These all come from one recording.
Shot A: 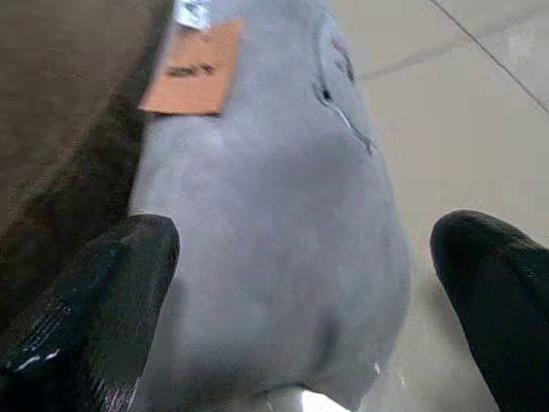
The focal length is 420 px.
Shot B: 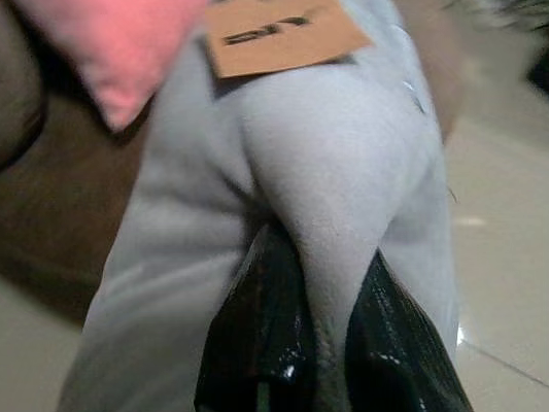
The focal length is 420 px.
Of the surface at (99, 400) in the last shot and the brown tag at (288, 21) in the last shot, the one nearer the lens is the surface at (99, 400) in the last shot.
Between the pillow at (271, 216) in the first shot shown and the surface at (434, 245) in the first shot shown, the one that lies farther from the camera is the pillow at (271, 216) in the first shot shown.
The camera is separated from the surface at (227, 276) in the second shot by 0.099 meters.
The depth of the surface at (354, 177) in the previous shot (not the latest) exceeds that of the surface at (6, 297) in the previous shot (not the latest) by 0.039 meters.
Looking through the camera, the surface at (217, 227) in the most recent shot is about 0.108 meters away.
